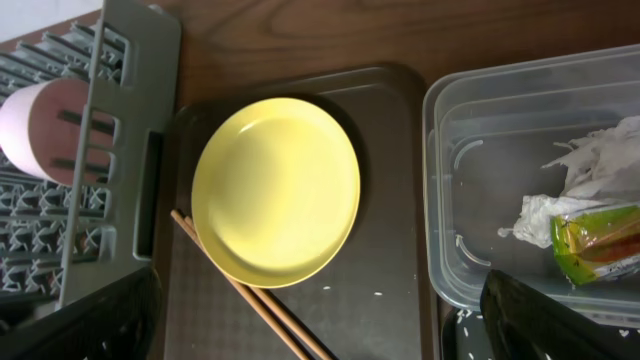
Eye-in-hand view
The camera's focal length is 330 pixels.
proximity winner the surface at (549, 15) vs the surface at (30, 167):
surface at (549, 15)
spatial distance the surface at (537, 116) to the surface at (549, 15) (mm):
95
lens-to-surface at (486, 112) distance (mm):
235
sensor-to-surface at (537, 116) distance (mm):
247
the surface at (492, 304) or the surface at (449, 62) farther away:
surface at (449, 62)
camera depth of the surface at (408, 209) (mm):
283
